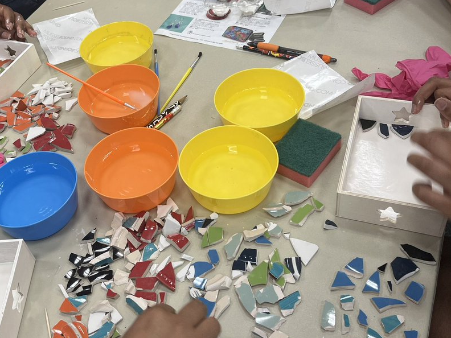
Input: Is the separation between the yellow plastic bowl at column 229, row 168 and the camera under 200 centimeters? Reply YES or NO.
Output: YES
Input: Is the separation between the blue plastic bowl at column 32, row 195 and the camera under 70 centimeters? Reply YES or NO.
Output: NO
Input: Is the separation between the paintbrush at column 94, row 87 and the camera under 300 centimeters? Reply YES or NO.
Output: YES
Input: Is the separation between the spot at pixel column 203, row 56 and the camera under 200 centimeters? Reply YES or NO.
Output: YES
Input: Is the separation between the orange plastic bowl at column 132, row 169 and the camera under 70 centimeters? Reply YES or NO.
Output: NO
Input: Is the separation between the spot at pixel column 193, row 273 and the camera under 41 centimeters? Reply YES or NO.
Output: NO
